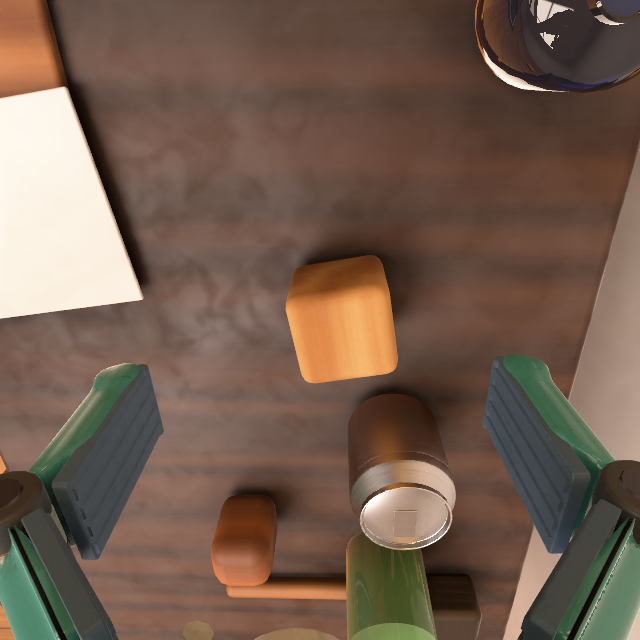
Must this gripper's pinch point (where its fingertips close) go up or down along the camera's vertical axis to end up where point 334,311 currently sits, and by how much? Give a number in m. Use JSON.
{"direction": "up", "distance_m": 0.026}

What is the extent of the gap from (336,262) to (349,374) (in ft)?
0.237

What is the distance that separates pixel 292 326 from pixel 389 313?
5.6 cm

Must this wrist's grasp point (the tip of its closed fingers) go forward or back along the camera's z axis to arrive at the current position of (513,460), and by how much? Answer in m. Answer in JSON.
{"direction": "back", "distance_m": 0.018}

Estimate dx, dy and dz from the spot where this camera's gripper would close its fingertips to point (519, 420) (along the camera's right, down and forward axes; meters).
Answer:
(0.048, 0.003, -0.024)

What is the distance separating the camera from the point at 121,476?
0.112 metres

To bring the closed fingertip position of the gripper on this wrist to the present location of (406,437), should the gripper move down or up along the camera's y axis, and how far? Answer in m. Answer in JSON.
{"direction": "down", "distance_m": 0.055}

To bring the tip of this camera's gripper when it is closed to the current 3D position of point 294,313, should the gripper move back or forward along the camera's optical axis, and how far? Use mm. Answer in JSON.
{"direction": "forward", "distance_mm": 122}

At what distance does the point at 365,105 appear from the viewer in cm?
26.0

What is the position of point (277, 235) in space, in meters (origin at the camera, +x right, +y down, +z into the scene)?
(-0.028, -0.055, 0.297)

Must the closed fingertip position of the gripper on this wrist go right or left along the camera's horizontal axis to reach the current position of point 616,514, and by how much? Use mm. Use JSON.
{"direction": "right", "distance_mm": 52}

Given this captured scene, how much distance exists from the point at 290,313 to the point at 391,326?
0.058 m

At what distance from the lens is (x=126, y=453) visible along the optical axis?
116 mm

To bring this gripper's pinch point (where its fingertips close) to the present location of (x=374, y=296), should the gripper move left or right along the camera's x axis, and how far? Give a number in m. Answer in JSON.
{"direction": "right", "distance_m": 0.030}

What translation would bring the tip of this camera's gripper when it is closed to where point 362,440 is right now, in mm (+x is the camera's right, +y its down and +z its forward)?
(29, 60, 175)

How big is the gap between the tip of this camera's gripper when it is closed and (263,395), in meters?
0.230

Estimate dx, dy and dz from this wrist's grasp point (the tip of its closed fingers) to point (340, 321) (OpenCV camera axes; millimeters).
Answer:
(11, -21, 123)

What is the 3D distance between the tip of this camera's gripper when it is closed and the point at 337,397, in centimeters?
22.5

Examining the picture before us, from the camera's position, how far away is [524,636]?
0.225ft

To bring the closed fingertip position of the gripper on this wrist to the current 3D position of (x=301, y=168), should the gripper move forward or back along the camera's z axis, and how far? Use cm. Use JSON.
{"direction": "forward", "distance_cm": 14.3}
